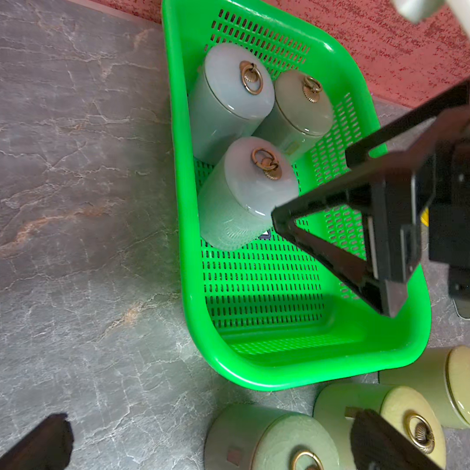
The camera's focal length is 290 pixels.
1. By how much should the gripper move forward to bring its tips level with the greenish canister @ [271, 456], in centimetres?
5.8 cm.
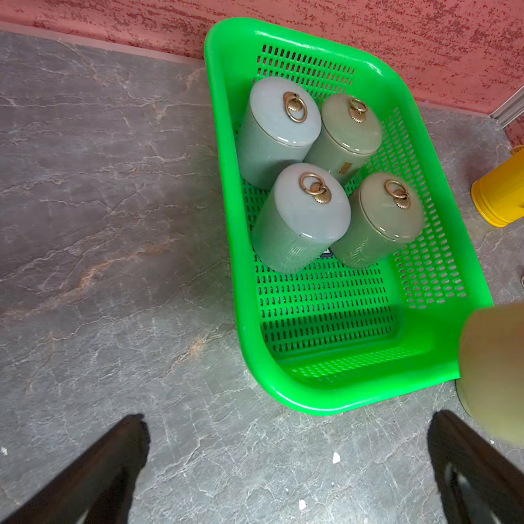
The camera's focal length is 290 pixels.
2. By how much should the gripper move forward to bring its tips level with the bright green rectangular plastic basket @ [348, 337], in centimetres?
20.1 cm.
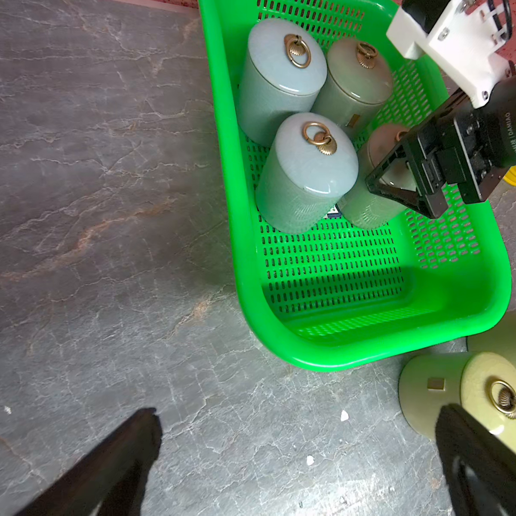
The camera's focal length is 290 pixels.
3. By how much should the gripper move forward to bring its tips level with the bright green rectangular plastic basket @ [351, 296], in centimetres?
20.6 cm.
